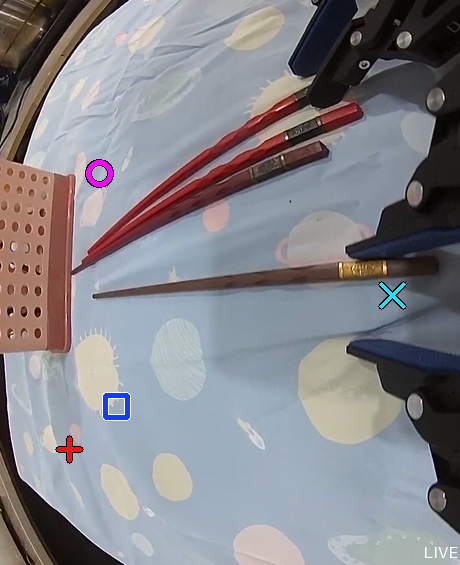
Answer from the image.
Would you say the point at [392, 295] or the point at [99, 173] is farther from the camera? the point at [99, 173]
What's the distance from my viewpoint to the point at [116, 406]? 0.219 metres
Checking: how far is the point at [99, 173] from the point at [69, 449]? 0.274 metres
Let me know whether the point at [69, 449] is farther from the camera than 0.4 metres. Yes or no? no
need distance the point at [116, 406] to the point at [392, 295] 0.205 metres
